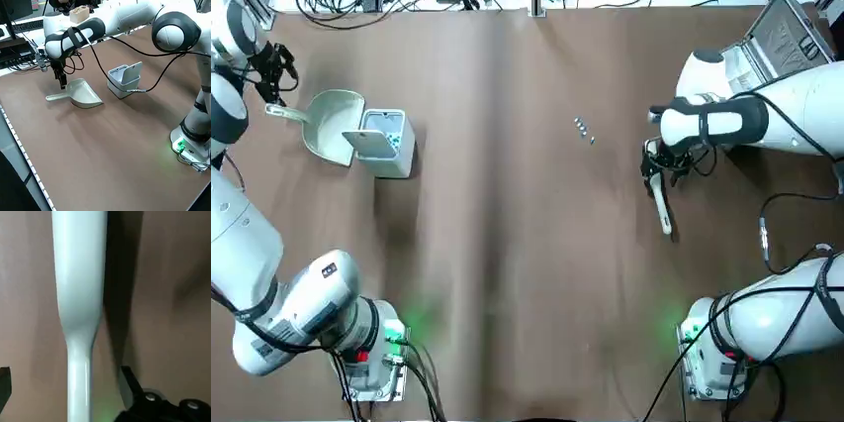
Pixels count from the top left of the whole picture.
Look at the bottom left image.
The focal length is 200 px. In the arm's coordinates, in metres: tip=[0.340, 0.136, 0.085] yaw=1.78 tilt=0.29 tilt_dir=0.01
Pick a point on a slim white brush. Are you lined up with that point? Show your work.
Slim white brush: pixel (80, 254)
Where the gripper would land: (69, 354)
Gap right in the picture ≈ 0.009 m
Gap up in the picture ≈ 0.087 m
Picture right, in the arm's axes = (cos(yaw), sin(yaw)) = (cos(1.78), sin(1.78)) = (-0.208, 0.978)
Picture up, in the arm's axes = (-sin(yaw), cos(yaw)) = (-0.978, -0.208)
Move = gap right × picture right + gap up × picture up = 0.009 × (-0.208, 0.978) + 0.087 × (-0.978, -0.208) = (-0.087, -0.009) m
Goal = tip + move = (0.340, 0.136) + (-0.087, -0.009) = (0.253, 0.127) m
Distance to move = √((-0.087)² + (-0.009)²) = 0.087 m
Lined up (within 0.02 m)? 0.087 ≥ 0.02, so no
